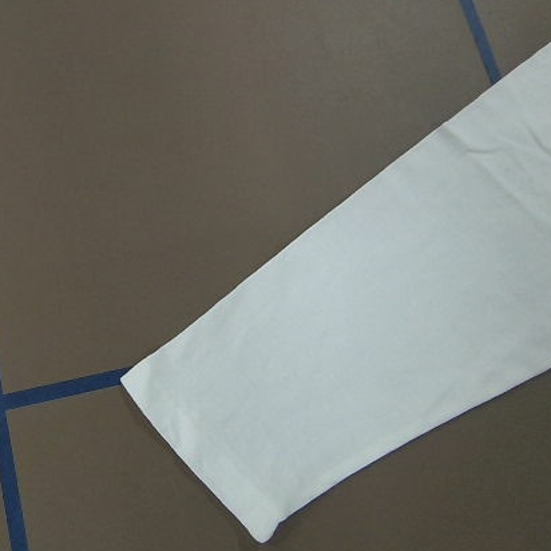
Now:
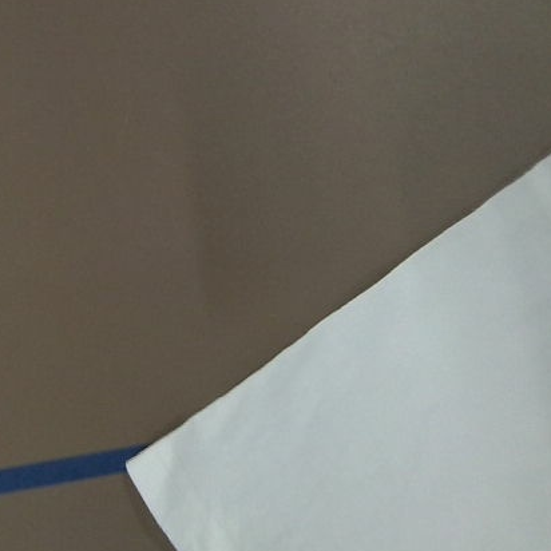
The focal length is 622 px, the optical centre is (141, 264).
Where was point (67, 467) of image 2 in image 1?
[82, 383]
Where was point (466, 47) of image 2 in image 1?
[331, 93]
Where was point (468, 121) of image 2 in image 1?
[337, 141]
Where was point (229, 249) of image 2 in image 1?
[180, 236]
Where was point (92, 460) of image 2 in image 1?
[98, 378]
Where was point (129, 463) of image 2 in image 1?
[122, 378]
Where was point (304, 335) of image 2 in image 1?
[234, 288]
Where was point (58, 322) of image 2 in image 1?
[70, 290]
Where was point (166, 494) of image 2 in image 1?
[148, 396]
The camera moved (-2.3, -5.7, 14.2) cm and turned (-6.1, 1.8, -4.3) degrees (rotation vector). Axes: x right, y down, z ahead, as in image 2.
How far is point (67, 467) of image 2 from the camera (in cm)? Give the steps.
Same point in image 1: (82, 383)
Lens distortion: small
Corrected for the turn = (82, 383) rotated by (6.1, -1.8, 4.3) degrees = (57, 310)
Disparity in y = 310 − 467 = -157 px
Pixels from centre = 310 − 264 = 46 px
Depth = (focal length × move down − pixels from centre × move ahead) / disparity = (622 × (-5.7) − 46 × 14.2) / (-157) = (-3545.4 − 653.2) / (-157) = -4198.6 / (-157) = 26.7 cm
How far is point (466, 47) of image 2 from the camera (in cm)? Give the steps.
Same point in image 1: (331, 93)
Lens distortion: small
Corrected for the turn = (331, 93) rotated by (6.1, -1.8, 4.3) degrees = (331, 36)
Disparity in x = 331 − 466 = -135 px
Pixels from centre = 331 − 141 = 190 px
Depth = (focal length × move right − pixels from centre × move ahead) / disparity = (622 × (-2.3) − 190 × 14.2) / (-135) = (-1430.6 − 2698) / (-135) = -4128.6 / (-135) = 30.6 cm
